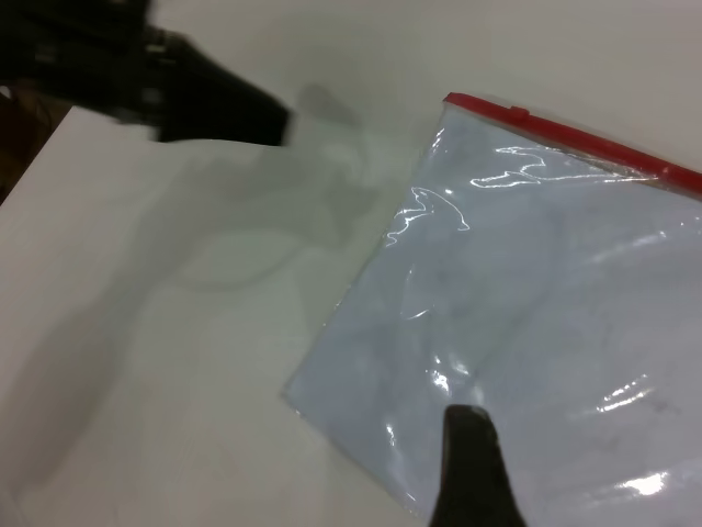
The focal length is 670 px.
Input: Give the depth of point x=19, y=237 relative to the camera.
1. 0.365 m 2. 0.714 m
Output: 2.
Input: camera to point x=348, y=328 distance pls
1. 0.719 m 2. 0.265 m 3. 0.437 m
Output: 3.
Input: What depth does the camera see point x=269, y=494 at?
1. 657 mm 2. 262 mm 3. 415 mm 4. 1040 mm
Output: 3.
